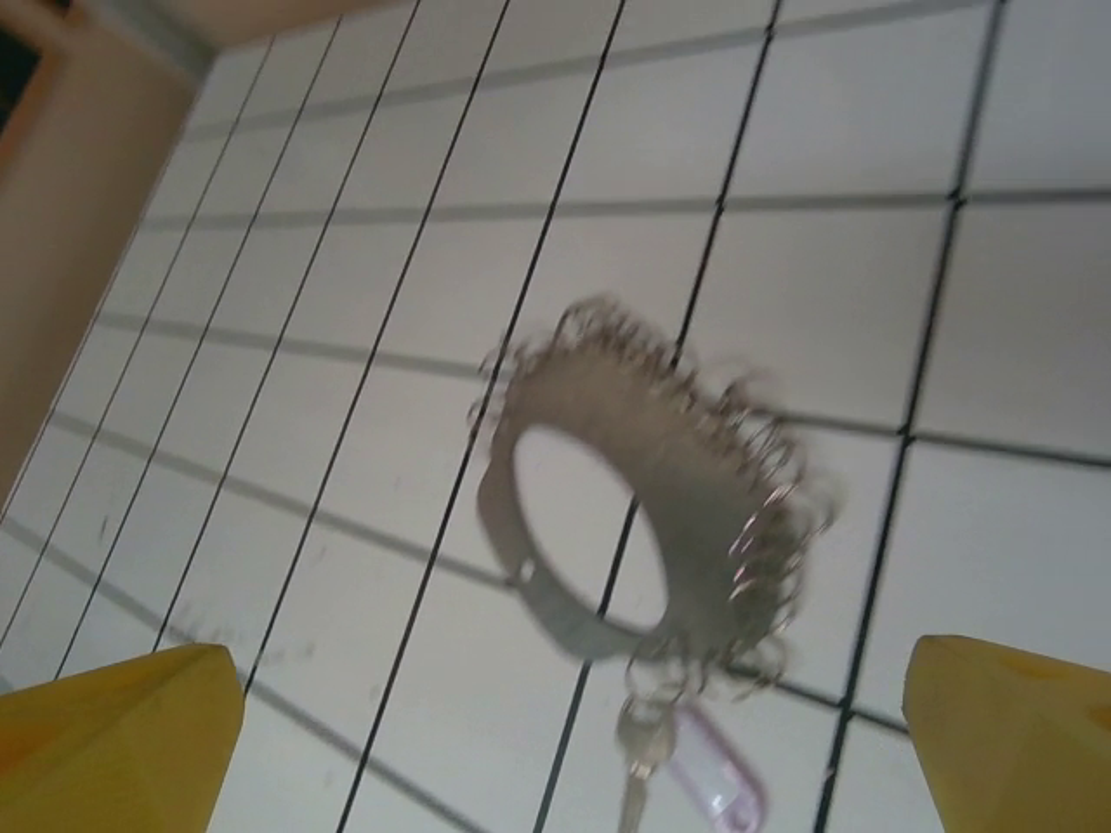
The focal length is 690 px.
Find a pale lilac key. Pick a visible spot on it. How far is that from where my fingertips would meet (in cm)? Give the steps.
Where the fingertips would meet: at (570, 676), depth ~ 9.3 cm
Pale lilac key: at (712, 773), depth ~ 24.8 cm
Forward = object depth - fingertip depth = 24.8 - 9.3 = 15.5 cm
Right of the fingertips ~ 5.5 cm
Down from the fingertips ~ 9.3 cm
Straight-line distance = sqrt(forward**2 + right**2 + down**2) = sqrt(15.5**2 + 5.5**2 + 9.3**2) = 18.9 cm
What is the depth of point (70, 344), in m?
0.672
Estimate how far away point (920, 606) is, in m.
0.233
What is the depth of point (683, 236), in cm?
33.3
